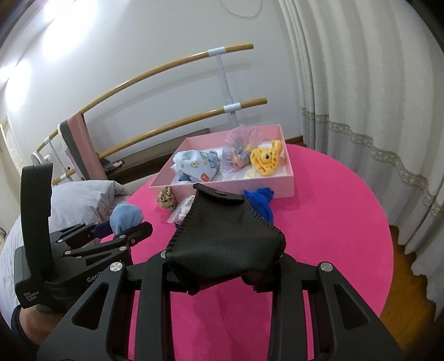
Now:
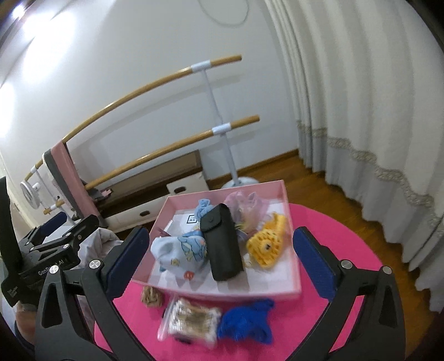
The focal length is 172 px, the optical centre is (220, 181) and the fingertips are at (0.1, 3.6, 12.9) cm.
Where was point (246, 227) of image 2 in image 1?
[248, 148]
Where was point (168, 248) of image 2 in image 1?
[189, 154]
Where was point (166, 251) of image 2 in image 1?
[188, 156]
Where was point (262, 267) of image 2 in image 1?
[263, 175]
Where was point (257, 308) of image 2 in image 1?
[260, 191]
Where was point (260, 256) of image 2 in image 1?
[261, 165]
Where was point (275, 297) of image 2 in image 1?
[273, 187]
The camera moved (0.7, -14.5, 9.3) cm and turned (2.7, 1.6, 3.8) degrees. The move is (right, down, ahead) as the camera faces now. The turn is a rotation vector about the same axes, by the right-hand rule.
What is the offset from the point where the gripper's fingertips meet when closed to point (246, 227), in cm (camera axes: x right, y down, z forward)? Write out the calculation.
In image 1: (248, 148)
Lens distortion: small
Corrected for the turn = (248, 148) rotated by (-2.7, -1.6, -3.8) degrees = (241, 155)
Parallax in y = 155 − 227 = -72 px
Pixels from centre = 155 − 181 = -26 px
Depth = (focal length × move down − pixels from centre × move ahead) ÷ parallax = (172 × (-14.5) − (-26) × 9.3) ÷ (-72) = (-2494 − (-241.8)) ÷ (-72) = -2252.2 ÷ (-72) = 31.3 cm
Right of the camera ≈ 4.9 cm
Down from the camera ≈ 8.7 cm
From the fingertips = (right, down, depth) − fingertips = (4.9, 8.7, 31.3) − (0.1, 3.6, 12.9) = (4.8, 5.1, 18.4) cm
Would the fingertips close on that exact spot? no
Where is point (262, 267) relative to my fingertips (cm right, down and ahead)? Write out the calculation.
In image 1: (263, 175)
Lens distortion: too large to triangulate
Estimated depth ≈ 25.9 cm
Right of the camera ≈ 7.2 cm
Down from the camera ≈ 14.6 cm
From the fingertips = (right, down, depth) − fingertips = (7.2, 14.6, 25.9) − (0.1, 3.6, 12.9) = (7.1, 11.0, 13.0) cm
Would the fingertips close on that exact spot? no
